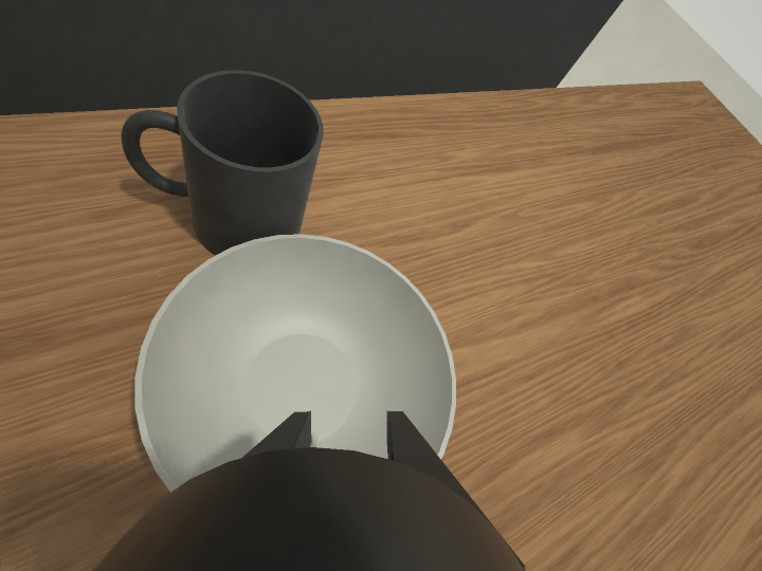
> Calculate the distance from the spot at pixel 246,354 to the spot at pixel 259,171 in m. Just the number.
0.120
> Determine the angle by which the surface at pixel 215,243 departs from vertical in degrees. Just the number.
0
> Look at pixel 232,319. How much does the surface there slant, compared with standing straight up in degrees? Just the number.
48
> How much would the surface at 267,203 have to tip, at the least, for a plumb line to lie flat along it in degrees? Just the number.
0
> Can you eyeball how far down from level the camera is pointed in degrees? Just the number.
57
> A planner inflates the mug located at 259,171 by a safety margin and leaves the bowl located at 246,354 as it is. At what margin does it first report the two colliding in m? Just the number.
0.009
